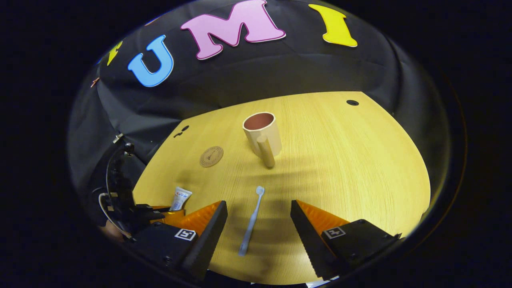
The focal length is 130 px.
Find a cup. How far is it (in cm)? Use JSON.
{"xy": [258, 125], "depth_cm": 33.7}
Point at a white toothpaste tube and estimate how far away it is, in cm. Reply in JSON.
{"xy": [182, 194], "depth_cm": 30.1}
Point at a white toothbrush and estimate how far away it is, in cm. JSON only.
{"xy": [260, 190], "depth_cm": 26.5}
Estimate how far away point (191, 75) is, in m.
0.44
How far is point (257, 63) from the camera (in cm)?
41.5
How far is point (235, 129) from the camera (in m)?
0.48
